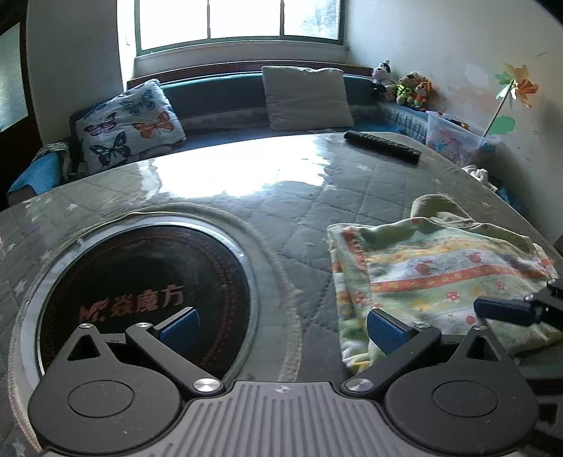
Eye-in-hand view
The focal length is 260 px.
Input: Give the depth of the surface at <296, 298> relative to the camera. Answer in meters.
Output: 0.214 m
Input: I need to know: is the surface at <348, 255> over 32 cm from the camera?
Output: No
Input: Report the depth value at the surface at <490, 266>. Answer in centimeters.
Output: 19.9 cm
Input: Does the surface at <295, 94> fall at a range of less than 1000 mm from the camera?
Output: No
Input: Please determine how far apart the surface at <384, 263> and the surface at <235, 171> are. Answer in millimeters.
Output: 272 mm
